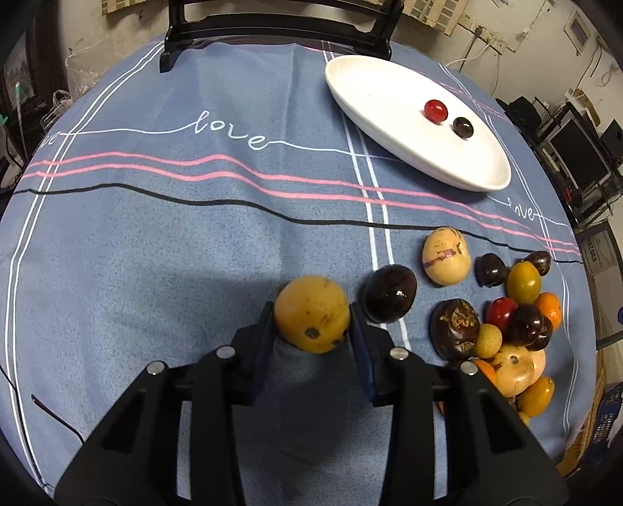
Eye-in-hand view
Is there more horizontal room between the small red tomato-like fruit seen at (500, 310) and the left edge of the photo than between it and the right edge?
Yes
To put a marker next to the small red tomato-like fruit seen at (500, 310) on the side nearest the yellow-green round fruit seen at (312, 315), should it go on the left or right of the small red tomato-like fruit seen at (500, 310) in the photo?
Left
